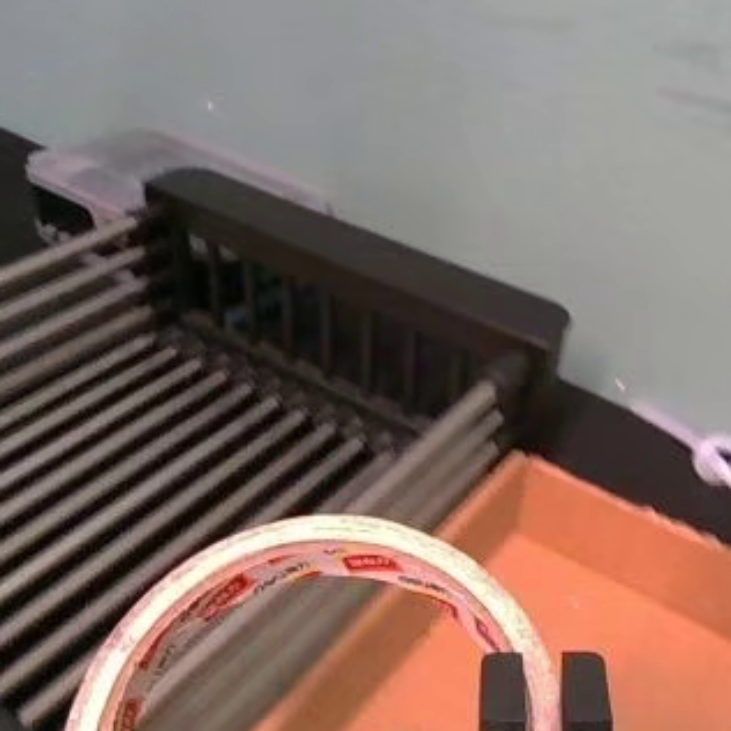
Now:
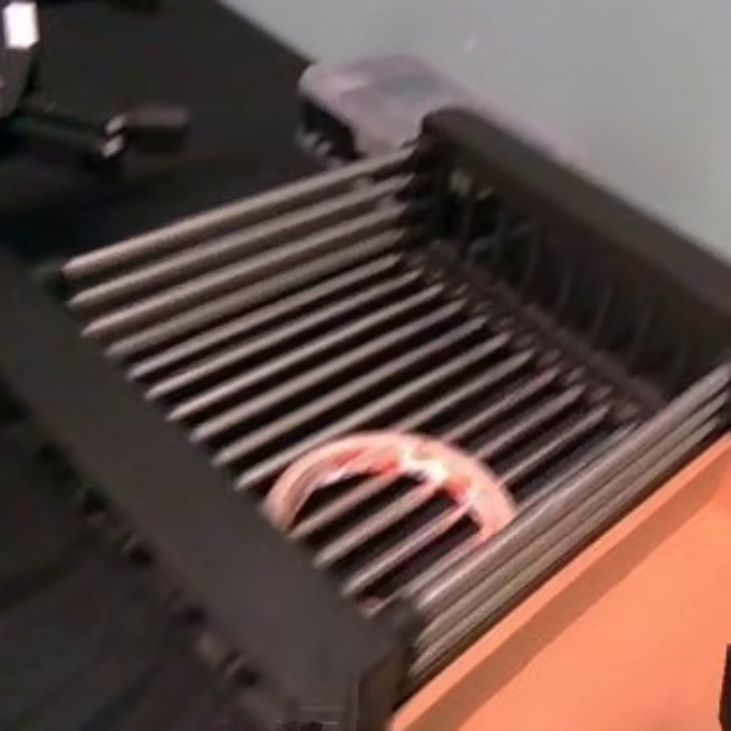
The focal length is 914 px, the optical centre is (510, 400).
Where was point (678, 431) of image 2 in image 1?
[446, 462]
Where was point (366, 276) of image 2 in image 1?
[113, 363]
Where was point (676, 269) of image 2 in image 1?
[426, 293]
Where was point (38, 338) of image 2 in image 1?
out of view
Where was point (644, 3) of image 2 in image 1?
[362, 34]
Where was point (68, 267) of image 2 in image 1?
out of view
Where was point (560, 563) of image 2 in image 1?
[333, 632]
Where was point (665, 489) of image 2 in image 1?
[447, 527]
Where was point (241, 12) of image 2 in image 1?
out of view
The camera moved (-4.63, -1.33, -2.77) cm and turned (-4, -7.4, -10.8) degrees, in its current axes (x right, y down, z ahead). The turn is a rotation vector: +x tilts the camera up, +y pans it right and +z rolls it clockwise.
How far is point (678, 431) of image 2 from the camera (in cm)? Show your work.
In image 1: (446, 462)
Lens distortion: small
Corrected for the turn = (446, 462) rotated by (4, 7.4, 10.8) degrees = (559, 396)
Shift in x = 559 - 678 = -119 px
Pixels from centre = 559 - 510 = 49 px
Depth = (focal length * move right - pixels from centre * move ahead) / shift = (914 * (-4.63) - 49 * (-2.77)) / (-119) = (-4231.82 - (-135.73)) / (-119) = -4096.09 / (-119) = 34.4 cm
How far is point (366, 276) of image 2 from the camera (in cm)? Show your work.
In image 1: (113, 363)
Lens distortion: small
Corrected for the turn = (113, 363) rotated by (4, 7.4, 10.8) degrees = (263, 242)
Shift in x = 263 - 366 = -103 px
Pixels from centre = 263 - 510 = -247 px
Depth = (focal length * move right - pixels from centre * move ahead) / shift = (914 * (-4.63) - (-247) * (-2.77)) / (-103) = (-4231.82 - 684.19) / (-103) = -4916.01 / (-103) = 47.7 cm
